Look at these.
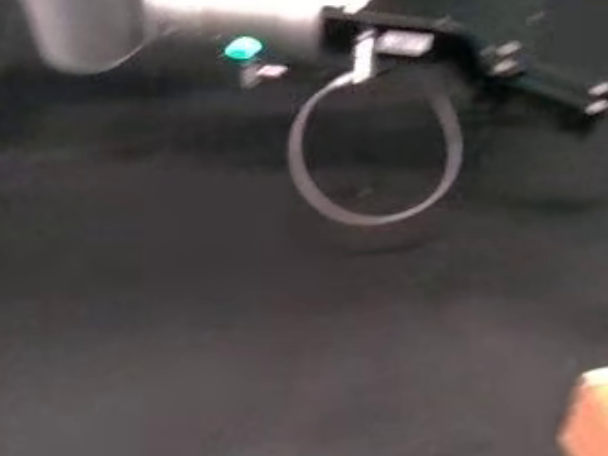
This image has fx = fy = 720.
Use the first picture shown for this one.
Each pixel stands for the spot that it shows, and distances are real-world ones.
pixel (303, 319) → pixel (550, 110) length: 144 millimeters.
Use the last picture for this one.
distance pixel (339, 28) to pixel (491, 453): 192 millimeters.
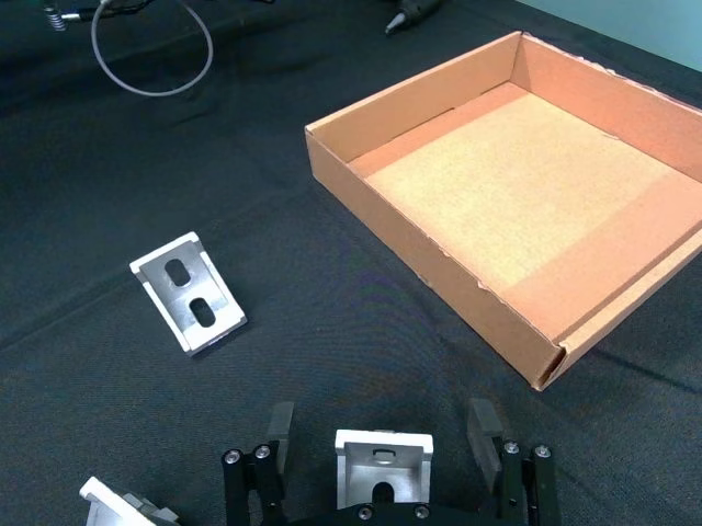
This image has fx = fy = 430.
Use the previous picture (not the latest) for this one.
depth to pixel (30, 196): 408 millimeters.
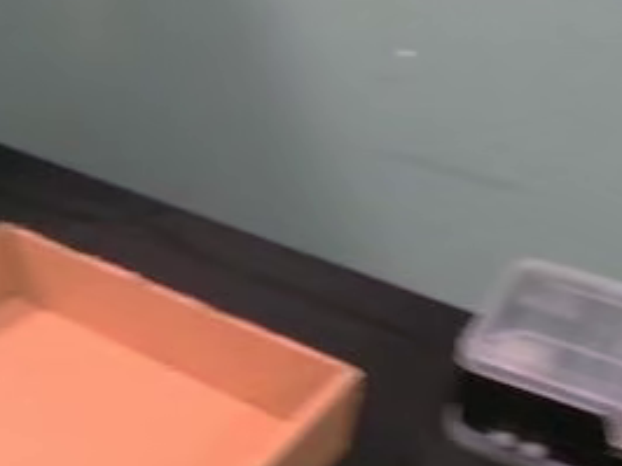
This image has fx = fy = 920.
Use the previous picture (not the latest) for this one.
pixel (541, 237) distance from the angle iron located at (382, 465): 165 millimeters.
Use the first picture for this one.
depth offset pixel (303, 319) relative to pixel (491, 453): 55 millimeters.
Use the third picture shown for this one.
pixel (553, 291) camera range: 420 millimeters.
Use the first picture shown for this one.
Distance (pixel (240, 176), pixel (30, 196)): 122 millimeters.
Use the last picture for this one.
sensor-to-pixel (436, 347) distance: 462 millimeters.
